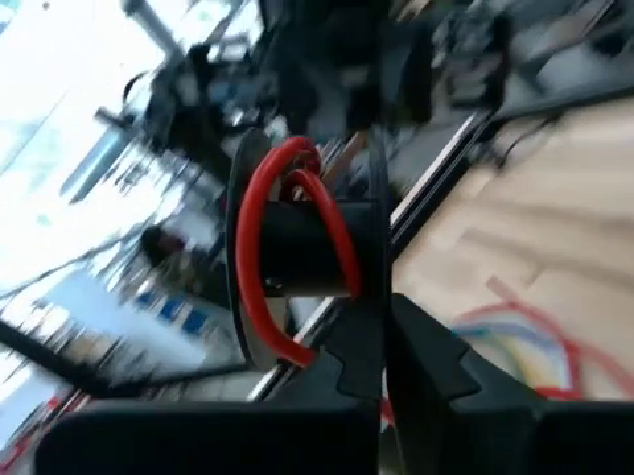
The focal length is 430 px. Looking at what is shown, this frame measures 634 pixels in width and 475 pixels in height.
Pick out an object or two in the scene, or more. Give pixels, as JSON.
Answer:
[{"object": "thin red cord", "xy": [254, 226]}]

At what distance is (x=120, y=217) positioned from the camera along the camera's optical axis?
3.94 m

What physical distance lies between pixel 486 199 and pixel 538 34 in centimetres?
171.8

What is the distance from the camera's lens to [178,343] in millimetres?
4606

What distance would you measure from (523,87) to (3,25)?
8.809ft

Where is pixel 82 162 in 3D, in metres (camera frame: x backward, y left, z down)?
(-3.735, 1.980, -0.635)

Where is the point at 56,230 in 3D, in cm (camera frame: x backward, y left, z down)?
(-387.2, 227.4, -6.5)

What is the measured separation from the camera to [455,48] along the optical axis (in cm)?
24.2

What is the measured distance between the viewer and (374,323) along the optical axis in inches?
3.24

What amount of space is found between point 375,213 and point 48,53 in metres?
3.79

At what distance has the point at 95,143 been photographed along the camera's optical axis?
3.73m

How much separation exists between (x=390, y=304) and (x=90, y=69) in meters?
3.85

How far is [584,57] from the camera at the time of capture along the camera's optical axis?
236.4 cm

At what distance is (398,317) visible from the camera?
0.09 m

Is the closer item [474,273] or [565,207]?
[565,207]

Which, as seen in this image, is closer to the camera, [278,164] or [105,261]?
[278,164]

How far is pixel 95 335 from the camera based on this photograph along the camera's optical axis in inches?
167.97

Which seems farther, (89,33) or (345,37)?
(89,33)
